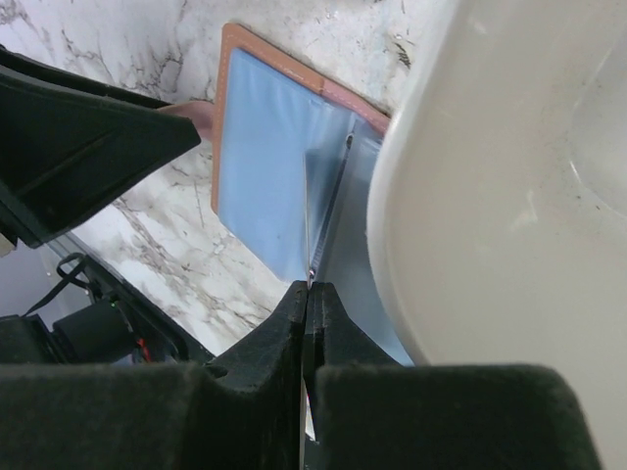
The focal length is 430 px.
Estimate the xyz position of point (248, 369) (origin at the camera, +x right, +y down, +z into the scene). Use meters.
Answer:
(-0.011, 0.024, 0.074)

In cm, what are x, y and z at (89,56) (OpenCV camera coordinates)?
(-15.0, -12.0, 29.0)

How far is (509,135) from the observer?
0.12 metres

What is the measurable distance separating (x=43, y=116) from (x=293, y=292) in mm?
125

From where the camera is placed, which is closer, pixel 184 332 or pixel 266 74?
pixel 266 74

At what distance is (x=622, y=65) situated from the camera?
0.10 meters

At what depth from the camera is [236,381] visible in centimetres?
3.9

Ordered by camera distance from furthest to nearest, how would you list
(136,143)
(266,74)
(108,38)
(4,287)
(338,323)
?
1. (4,287)
2. (108,38)
3. (136,143)
4. (266,74)
5. (338,323)

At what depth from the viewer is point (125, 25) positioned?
0.24m

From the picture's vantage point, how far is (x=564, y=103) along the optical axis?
10.9cm

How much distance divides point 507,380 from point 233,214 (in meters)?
0.20

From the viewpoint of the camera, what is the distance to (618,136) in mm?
103

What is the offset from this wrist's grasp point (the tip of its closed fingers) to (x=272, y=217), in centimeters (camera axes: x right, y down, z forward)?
(-1.9, -2.7, 5.3)

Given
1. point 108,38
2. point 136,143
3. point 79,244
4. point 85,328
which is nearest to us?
point 136,143

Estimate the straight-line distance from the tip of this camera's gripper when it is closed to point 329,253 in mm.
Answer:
41

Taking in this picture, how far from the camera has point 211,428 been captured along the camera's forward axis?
0.124ft

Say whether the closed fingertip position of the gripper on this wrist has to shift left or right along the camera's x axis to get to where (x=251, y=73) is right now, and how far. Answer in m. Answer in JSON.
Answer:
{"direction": "left", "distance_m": 0.026}

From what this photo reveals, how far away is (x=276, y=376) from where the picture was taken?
0.07 metres

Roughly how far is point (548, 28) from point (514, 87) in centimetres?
1.6

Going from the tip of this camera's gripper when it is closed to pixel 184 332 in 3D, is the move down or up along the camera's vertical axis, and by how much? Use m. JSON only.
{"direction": "down", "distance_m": 0.065}

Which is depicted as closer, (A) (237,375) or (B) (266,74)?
(A) (237,375)

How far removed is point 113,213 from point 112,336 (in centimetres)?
12.1

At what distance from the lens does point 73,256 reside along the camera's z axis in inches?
19.23

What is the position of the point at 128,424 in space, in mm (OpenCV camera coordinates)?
(-14, 14, 31)

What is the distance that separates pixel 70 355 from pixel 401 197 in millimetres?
413

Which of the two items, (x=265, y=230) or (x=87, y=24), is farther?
(x=87, y=24)

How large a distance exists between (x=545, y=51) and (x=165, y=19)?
18.3 cm
